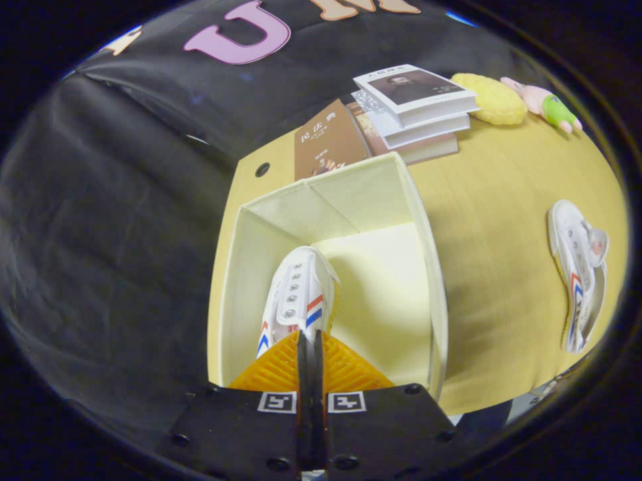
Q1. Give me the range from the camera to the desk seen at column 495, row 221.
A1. ~9.8 in.

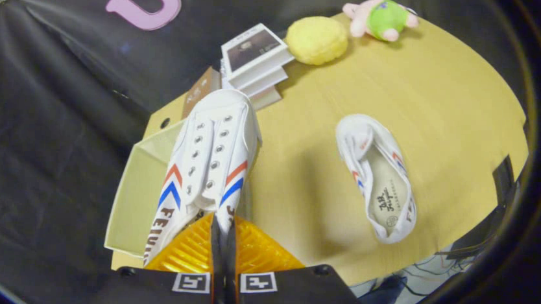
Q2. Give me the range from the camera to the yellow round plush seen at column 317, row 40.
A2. ~17.3 in.

